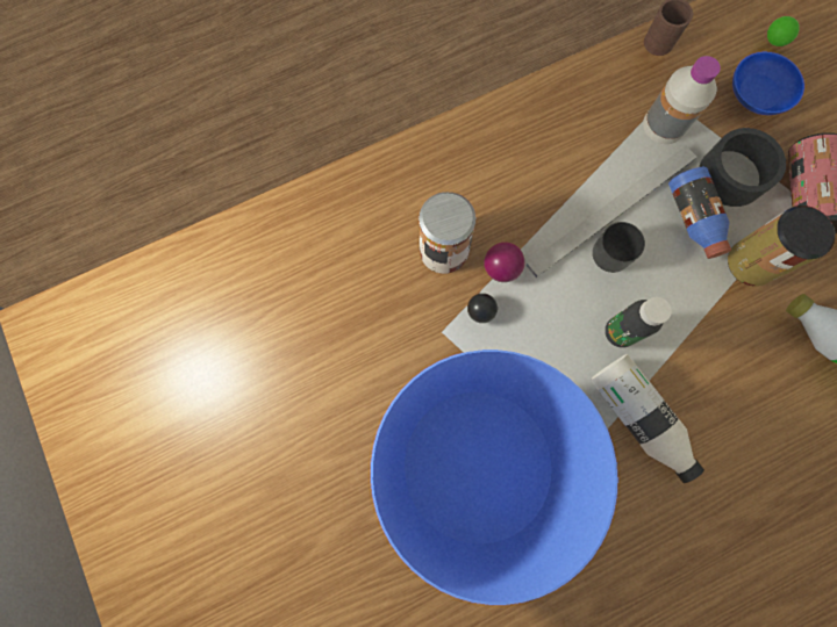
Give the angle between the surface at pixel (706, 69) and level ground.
1 degree
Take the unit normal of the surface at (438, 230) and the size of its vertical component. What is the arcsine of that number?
89 degrees
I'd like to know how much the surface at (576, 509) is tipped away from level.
81 degrees
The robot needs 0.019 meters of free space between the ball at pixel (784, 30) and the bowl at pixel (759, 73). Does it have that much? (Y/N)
Y
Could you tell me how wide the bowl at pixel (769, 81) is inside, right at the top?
0.092 meters
